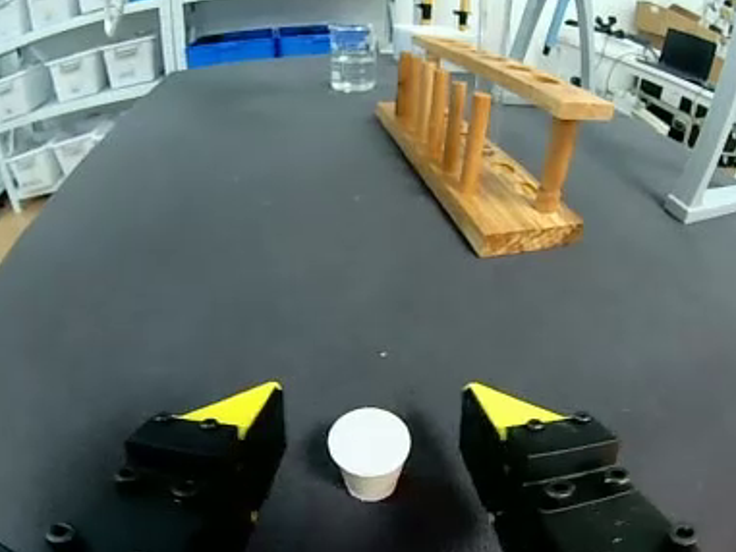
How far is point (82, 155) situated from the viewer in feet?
5.355

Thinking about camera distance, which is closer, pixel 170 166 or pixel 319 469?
pixel 319 469

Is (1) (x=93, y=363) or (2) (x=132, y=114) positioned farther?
(2) (x=132, y=114)

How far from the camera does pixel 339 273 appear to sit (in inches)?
7.61

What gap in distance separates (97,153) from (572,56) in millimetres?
2947

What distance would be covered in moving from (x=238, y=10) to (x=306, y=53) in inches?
28.28

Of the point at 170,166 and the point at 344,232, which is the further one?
the point at 170,166

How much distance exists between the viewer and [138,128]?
377mm

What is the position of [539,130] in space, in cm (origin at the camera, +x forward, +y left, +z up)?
(38.1, -18.1, 15.0)

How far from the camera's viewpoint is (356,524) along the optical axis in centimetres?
10.3

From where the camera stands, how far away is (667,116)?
2382 mm

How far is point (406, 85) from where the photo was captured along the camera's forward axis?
318mm

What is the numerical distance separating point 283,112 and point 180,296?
28.3cm

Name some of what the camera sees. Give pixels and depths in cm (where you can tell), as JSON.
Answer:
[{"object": "small white stopper", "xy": [368, 454], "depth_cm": 9.7}, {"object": "beaker", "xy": [352, 58]}]

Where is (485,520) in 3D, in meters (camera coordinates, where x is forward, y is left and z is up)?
(0.103, -0.034, -0.074)

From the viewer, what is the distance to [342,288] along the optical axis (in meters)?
0.185

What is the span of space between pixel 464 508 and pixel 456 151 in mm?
204

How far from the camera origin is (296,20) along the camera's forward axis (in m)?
1.997
